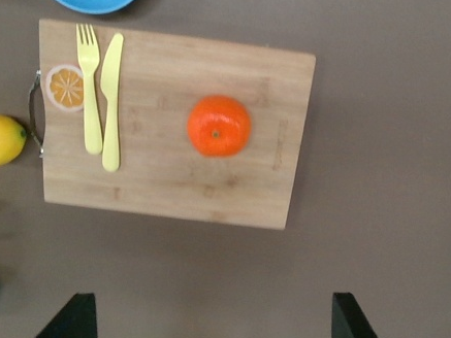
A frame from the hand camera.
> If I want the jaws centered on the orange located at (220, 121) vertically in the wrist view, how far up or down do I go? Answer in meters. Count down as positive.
-0.070
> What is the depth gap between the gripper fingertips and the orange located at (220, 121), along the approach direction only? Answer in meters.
0.292
